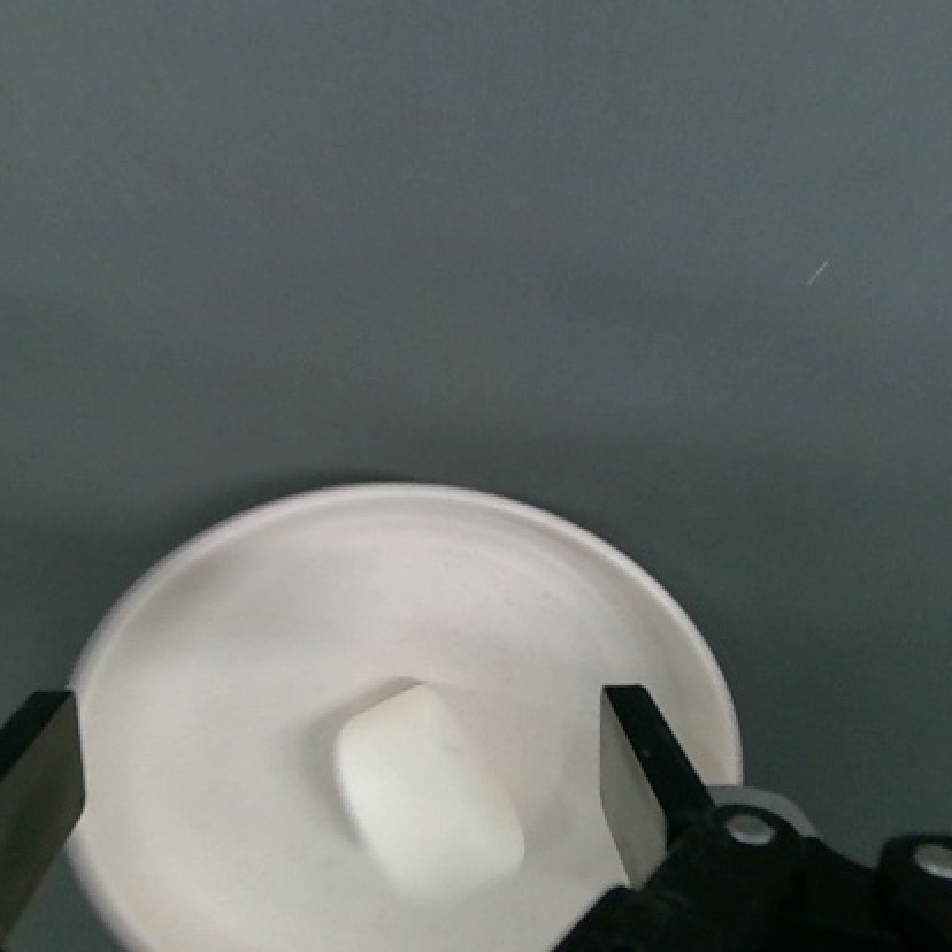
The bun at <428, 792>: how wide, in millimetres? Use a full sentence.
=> The true width of the bun at <428, 792> is 46 millimetres.
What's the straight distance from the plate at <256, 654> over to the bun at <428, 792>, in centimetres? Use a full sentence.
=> The plate at <256, 654> and the bun at <428, 792> are 7.2 centimetres apart.
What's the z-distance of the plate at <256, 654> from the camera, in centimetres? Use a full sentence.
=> Seen from the camera, the plate at <256, 654> lies at a depth of 26.8 centimetres.
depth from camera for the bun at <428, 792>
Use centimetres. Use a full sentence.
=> Looking through the camera, the bun at <428, 792> is about 28.1 centimetres away.
